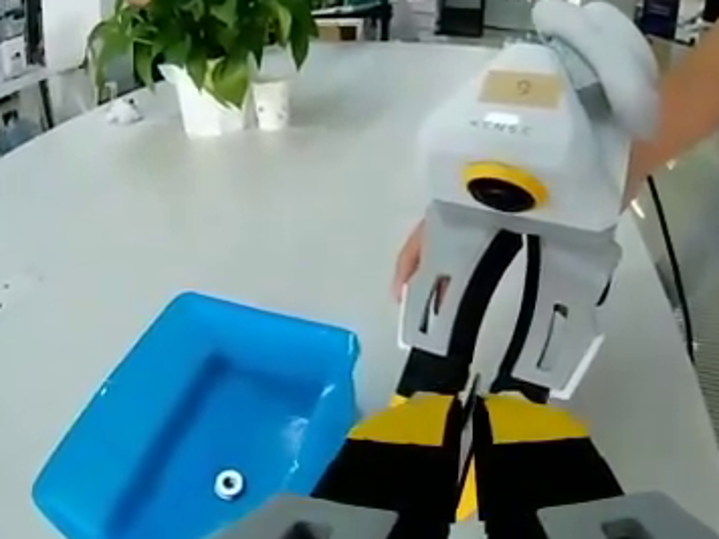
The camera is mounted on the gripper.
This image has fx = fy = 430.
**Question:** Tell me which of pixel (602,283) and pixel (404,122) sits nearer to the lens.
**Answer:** pixel (602,283)

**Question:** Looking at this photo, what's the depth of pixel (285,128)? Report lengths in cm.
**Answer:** 66.4

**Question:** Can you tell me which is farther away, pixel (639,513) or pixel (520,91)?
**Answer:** pixel (520,91)

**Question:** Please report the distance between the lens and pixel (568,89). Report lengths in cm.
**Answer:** 11.0

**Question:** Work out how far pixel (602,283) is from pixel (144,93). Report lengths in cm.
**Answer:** 121.3

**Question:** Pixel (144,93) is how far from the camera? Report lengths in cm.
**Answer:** 101.0

